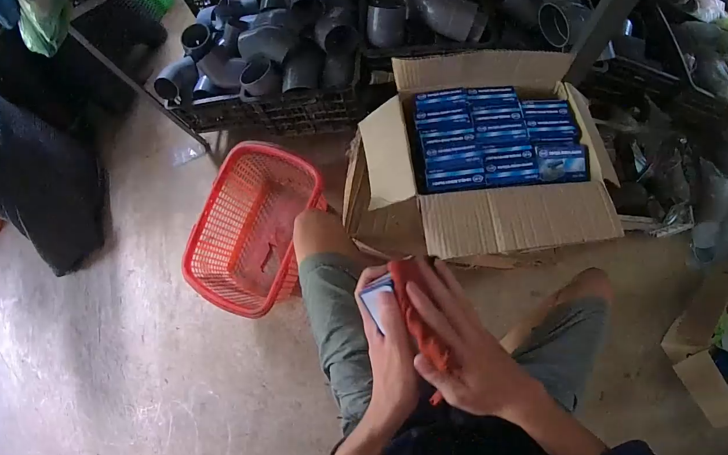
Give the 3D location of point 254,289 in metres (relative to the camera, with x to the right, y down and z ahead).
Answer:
(-0.357, 0.199, 1.104)

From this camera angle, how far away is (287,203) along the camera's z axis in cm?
119.2

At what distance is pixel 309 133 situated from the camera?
104.9cm

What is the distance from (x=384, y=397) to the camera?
1.051 feet

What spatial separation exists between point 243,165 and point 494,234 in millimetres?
795

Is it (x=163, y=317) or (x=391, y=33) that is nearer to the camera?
(x=391, y=33)

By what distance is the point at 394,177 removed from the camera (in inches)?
24.22

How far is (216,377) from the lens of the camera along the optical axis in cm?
104.7

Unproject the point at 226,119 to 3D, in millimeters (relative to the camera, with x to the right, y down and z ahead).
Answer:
(-462, -360, 1090)

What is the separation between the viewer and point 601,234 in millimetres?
468

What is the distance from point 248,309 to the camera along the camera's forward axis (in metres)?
0.877

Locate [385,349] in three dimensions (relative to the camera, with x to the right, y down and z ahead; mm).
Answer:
(20, 115, 322)

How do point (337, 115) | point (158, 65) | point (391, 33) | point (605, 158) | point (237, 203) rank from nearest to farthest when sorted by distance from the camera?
1. point (605, 158)
2. point (391, 33)
3. point (337, 115)
4. point (237, 203)
5. point (158, 65)

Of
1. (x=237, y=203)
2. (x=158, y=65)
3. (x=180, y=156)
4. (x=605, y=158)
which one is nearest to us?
(x=605, y=158)

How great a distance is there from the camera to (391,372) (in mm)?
317

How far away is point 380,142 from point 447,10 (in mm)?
429

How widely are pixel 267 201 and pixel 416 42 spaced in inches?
27.04

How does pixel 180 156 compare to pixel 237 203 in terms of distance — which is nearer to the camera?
pixel 237 203

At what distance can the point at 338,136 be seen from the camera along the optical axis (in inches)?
42.00

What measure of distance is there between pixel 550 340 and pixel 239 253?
3.094 ft

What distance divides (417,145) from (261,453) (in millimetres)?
1073

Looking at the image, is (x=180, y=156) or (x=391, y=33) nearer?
(x=391, y=33)

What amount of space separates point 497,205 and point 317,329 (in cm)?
34.6
